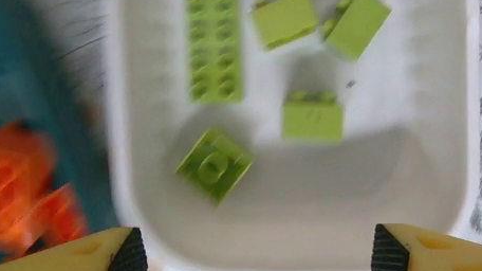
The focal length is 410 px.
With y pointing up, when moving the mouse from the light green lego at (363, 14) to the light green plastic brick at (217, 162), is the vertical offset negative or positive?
Negative
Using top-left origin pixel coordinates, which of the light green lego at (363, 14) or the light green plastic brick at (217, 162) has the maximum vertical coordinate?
The light green plastic brick
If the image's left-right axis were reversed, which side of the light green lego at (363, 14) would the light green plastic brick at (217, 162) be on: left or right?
Right
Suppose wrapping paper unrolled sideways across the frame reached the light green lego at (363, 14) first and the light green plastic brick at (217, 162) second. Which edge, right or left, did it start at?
Right
